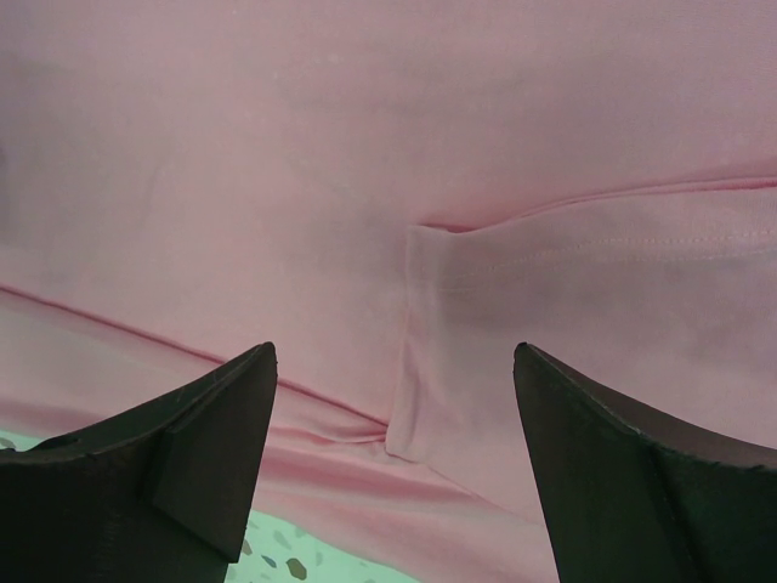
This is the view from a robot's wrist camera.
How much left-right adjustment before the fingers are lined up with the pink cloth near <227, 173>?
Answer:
Left by 0.075 metres
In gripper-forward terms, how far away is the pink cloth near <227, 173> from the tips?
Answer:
0.096 metres
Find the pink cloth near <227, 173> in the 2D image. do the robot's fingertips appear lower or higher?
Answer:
Lower
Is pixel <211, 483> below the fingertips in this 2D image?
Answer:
Yes
